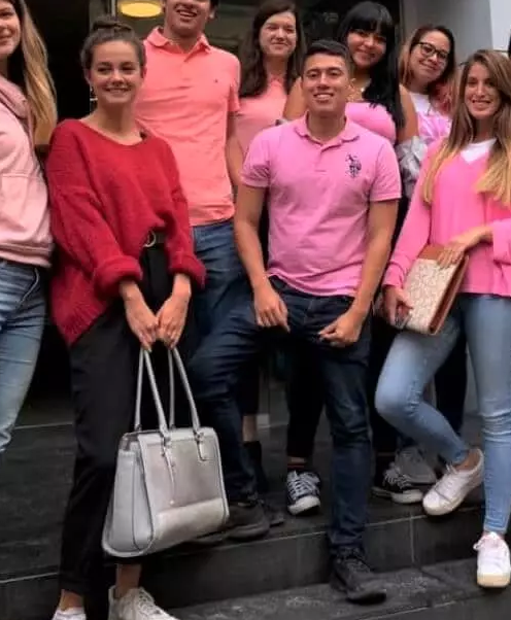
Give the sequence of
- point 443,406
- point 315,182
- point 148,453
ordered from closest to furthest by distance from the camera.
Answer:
point 148,453 → point 315,182 → point 443,406

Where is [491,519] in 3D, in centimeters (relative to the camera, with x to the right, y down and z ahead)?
(94, 83, 317)

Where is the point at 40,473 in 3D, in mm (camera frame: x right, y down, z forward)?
(-1159, 879, 4427)

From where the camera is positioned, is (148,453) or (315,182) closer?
(148,453)

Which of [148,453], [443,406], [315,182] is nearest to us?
[148,453]

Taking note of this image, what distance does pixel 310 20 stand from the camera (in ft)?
20.6

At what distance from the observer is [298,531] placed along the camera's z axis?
323 centimetres

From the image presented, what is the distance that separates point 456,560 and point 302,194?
1.71 m

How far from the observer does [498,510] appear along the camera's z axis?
10.4ft

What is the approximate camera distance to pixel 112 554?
256cm

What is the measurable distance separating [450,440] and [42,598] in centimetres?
169

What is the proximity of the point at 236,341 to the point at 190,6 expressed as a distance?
1.39m

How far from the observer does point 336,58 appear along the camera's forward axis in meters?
3.02

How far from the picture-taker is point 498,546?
3149 mm

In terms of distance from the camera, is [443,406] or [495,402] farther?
[443,406]

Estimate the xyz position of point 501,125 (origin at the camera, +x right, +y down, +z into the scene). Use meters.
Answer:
(1.01, -0.76, 3.20)

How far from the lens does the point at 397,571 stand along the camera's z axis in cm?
335

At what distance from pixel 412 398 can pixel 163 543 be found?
1.18m

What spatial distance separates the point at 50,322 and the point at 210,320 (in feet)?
2.31

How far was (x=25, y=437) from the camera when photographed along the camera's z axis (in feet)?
17.7

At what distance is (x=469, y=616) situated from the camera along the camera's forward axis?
3.05 meters

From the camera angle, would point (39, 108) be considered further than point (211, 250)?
No

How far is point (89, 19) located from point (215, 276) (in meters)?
3.59
